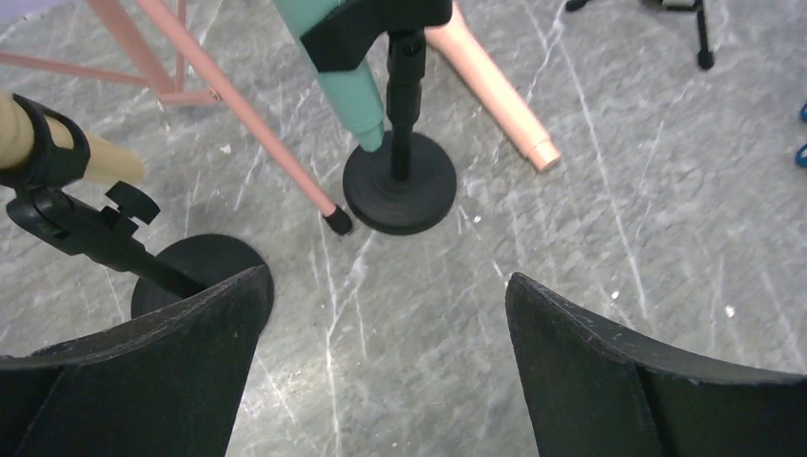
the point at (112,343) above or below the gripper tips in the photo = below
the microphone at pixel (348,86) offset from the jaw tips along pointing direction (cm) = 13.7
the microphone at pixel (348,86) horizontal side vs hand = left
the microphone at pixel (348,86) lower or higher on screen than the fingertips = higher
